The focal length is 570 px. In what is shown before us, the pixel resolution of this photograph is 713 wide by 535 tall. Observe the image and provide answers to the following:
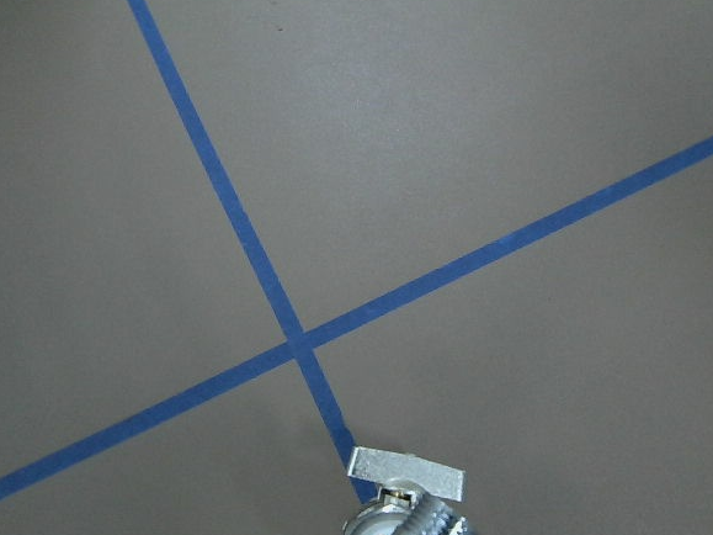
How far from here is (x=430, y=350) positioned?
29.6 centimetres

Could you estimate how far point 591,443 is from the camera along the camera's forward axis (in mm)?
282

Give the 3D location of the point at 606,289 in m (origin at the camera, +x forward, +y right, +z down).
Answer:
(0.304, 0.133, 0.012)

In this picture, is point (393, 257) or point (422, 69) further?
point (422, 69)

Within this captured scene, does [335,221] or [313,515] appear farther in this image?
[335,221]

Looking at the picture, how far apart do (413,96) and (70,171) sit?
20.5 cm

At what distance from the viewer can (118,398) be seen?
29.2cm

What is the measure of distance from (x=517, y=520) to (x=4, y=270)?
301 millimetres

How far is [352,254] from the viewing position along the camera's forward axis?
0.311 m

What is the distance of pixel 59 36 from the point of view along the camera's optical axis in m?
0.354

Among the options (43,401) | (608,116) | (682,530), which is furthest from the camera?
(608,116)

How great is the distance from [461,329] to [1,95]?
1.006 ft

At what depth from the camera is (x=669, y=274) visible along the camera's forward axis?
1.000 feet

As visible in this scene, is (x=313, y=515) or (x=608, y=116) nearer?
(x=313, y=515)

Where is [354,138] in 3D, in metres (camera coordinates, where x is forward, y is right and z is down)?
(0.331, -0.001, -0.075)

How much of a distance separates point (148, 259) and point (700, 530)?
311 millimetres

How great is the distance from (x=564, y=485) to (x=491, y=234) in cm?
13.2

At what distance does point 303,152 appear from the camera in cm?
32.9

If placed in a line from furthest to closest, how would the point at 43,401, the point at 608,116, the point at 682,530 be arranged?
the point at 608,116 → the point at 43,401 → the point at 682,530

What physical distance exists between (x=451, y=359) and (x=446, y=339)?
11 mm

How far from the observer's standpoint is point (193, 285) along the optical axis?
308 mm

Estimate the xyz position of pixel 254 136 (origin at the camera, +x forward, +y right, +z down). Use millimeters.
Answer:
(333, -60, -77)

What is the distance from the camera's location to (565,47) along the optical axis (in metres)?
0.345
